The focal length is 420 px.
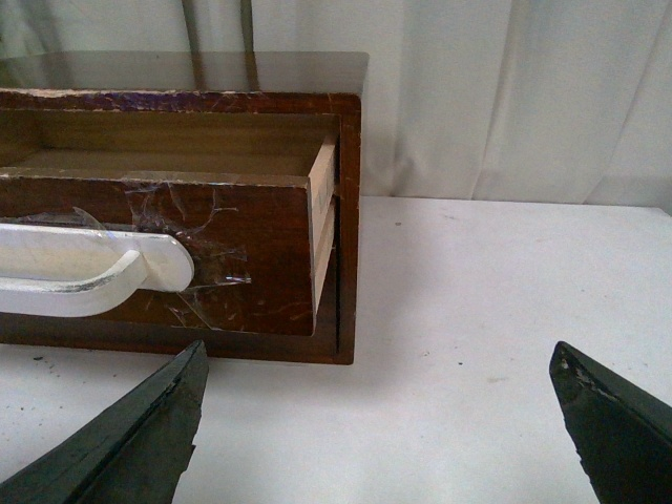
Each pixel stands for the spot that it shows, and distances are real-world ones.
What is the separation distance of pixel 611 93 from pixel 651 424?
0.573 m

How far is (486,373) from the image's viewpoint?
1.127 ft

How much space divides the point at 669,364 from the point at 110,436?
43.1 centimetres

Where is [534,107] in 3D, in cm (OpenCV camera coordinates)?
(25.4, -19.1, 53.0)

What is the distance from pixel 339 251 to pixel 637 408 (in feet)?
0.728

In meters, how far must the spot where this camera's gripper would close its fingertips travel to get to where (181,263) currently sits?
0.115

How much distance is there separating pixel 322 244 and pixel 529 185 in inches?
18.91

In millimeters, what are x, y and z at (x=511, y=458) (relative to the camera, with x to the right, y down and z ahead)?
(117, 135, 277)

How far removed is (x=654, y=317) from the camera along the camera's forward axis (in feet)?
1.328

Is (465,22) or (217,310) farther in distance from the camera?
(465,22)

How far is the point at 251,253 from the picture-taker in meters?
0.183

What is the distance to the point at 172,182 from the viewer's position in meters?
0.170

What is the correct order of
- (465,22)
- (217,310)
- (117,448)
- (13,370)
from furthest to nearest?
(465,22) → (13,370) → (217,310) → (117,448)

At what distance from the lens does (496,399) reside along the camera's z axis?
1.050 feet

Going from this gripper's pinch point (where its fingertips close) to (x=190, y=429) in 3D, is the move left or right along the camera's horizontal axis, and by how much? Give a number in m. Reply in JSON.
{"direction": "left", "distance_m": 0.040}

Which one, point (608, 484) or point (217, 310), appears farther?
point (217, 310)

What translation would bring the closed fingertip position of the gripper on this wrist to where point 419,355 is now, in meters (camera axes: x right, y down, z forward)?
(0.064, 0.063, 0.260)

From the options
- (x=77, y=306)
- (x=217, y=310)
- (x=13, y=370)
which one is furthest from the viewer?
(x=13, y=370)

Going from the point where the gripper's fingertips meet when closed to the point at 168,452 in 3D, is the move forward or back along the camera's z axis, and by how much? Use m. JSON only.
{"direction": "back", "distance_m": 0.018}

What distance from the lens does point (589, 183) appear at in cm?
58.6

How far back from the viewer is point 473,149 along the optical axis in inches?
22.51

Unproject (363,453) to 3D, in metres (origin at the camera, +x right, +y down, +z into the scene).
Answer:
(0.019, 0.133, 0.282)

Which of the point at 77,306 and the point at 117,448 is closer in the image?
the point at 117,448

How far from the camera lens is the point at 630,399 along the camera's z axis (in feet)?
0.257

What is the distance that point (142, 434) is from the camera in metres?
0.073

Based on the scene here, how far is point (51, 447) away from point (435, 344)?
0.993ft

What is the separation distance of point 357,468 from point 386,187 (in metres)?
0.425
